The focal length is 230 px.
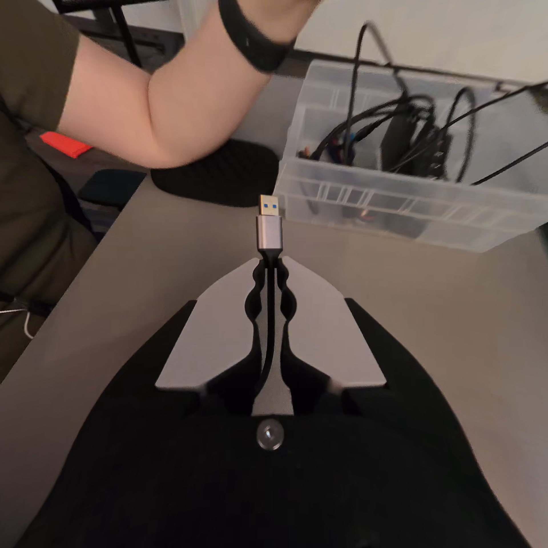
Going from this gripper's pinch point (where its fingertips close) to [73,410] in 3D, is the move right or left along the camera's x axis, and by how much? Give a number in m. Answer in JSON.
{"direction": "left", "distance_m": 0.179}

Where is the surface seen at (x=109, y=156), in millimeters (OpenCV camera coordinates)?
(-1024, -732, 1434)

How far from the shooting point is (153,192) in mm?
332

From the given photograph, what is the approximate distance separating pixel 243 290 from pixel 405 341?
22.4 cm

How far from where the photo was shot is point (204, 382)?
65 mm

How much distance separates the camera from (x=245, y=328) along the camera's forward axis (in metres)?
0.082

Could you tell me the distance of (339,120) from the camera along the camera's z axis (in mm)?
370

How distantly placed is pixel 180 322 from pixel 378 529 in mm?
74

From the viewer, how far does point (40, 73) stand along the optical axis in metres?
0.220

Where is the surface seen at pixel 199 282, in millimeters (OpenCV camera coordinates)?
(-87, 10, 270)

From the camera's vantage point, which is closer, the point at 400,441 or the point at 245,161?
the point at 400,441

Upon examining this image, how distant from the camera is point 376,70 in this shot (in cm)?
31.2

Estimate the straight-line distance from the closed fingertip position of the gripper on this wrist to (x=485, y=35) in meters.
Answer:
3.016

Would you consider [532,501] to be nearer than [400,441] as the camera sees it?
No

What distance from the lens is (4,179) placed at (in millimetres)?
242

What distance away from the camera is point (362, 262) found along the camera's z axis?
0.293m

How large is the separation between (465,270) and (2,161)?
54.0cm

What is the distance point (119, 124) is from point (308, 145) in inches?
10.73

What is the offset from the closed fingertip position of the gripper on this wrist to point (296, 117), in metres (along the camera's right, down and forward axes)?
(0.036, -0.233, 0.207)

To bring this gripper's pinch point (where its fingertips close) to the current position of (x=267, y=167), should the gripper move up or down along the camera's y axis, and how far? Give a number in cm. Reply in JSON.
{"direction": "up", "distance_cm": 15.1}

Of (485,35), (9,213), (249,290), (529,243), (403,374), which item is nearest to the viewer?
(403,374)

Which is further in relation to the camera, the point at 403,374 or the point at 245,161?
the point at 245,161

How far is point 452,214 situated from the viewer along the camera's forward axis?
250 mm

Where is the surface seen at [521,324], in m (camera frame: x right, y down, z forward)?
(0.281, 0.058, 0.261)

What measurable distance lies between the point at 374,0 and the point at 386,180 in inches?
103.77

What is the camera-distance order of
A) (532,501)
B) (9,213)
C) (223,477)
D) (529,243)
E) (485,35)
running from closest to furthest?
(223,477), (532,501), (9,213), (529,243), (485,35)

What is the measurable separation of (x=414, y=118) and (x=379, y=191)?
0.126 meters
